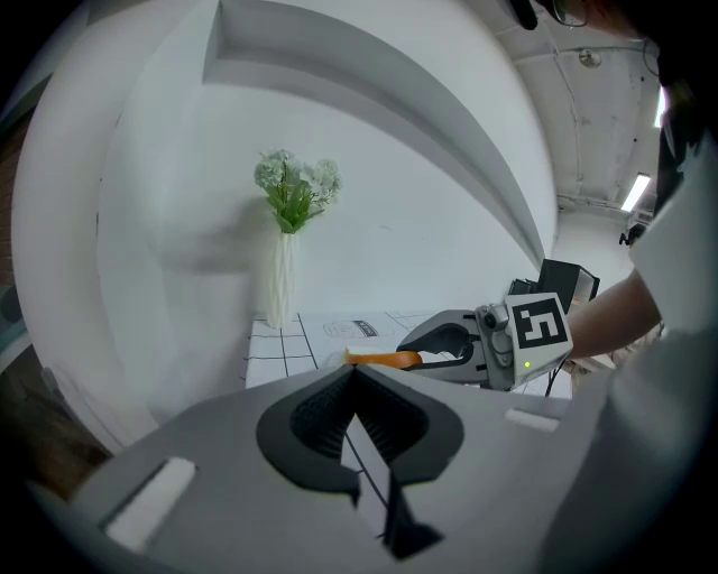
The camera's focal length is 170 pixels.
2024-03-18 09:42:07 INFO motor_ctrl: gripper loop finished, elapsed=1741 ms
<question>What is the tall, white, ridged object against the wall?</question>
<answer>A vase</answer>
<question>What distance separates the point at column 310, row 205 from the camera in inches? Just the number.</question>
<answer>11.6</answer>
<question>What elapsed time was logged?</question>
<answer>1741 ms</answer>
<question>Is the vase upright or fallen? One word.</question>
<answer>Upright</answer>
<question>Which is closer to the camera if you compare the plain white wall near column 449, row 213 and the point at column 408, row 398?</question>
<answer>point at column 408, row 398</answer>
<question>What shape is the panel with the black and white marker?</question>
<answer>Roughly square</answer>
